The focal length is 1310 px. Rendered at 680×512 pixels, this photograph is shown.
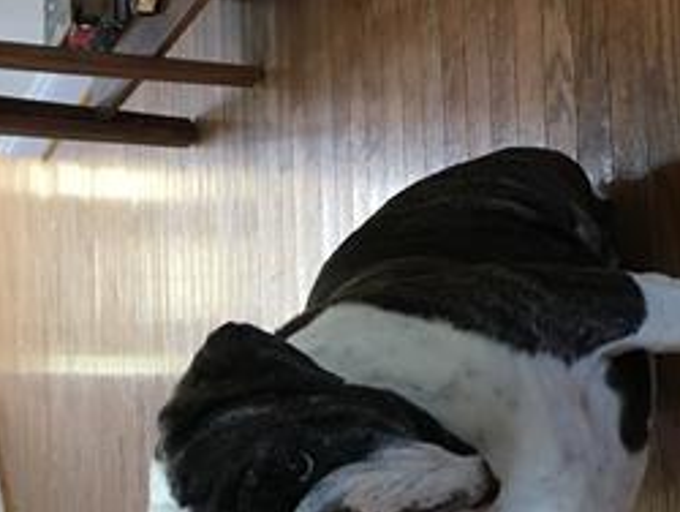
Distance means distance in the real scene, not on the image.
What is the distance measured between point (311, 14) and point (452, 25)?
547mm

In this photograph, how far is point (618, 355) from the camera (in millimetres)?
1412

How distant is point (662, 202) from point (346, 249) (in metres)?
0.45

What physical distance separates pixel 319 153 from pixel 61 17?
658 mm

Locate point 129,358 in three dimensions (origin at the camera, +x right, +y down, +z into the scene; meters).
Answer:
(-0.60, 0.29, 3.73)

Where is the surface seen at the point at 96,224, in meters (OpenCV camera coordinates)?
(-0.75, -0.09, 4.09)

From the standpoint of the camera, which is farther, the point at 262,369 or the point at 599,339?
the point at 599,339

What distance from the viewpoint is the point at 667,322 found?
4.62 feet

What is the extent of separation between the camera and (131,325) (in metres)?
3.74

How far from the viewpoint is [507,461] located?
1.26 m

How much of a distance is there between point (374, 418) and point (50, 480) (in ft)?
10.9

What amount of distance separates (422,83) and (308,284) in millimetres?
546

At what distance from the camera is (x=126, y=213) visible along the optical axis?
150 inches

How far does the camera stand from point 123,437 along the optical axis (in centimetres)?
370

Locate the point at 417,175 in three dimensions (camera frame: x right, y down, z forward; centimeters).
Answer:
(14, -14, 235)

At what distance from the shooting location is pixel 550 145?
202cm

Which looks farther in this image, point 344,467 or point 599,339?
point 599,339

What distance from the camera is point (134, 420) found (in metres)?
3.62

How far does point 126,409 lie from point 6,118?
1097 mm

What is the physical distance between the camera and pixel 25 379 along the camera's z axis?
4.71 meters
